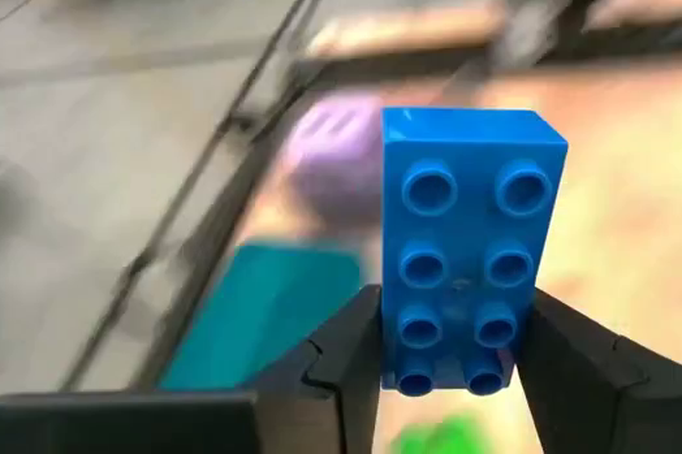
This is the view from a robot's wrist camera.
Estimate the actual length of the blue brick at (469, 233). (Unit: centimeters) Round it. 6 centimetres, roughly.
Please check if the blue brick at (469, 233)'s width goes beyond 4.6 centimetres. No
camera to the blue brick at (469, 233) distance pls
(Unit: centimeters) Round it. Roughly 8 centimetres from the viewpoint.
